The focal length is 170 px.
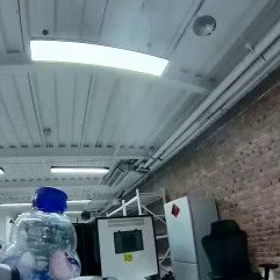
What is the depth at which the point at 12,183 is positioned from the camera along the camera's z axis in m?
3.47

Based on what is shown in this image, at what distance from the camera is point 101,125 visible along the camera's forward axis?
2997mm

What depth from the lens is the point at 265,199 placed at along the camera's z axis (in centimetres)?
178.7

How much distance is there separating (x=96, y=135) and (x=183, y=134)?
4.906ft

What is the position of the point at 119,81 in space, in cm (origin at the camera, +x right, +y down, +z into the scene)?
(-24.7, -74.2, 228.9)

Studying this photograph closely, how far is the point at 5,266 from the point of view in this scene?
84mm

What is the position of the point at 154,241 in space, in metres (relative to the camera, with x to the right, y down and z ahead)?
(0.114, 0.655, 1.043)

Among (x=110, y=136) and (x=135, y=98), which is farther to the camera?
(x=110, y=136)

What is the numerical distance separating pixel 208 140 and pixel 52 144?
8.911 ft

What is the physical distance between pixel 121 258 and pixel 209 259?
1.17 meters

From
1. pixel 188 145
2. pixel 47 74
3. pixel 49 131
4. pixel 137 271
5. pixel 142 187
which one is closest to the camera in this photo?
pixel 137 271

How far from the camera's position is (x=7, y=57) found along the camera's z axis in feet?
4.94

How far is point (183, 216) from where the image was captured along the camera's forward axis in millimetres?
2147

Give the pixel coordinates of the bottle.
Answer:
(37, 241)

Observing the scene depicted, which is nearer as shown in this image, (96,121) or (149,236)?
(149,236)

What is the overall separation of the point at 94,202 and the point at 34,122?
2674 millimetres

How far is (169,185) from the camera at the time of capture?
3.59 metres

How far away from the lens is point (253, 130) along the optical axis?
208.0 centimetres
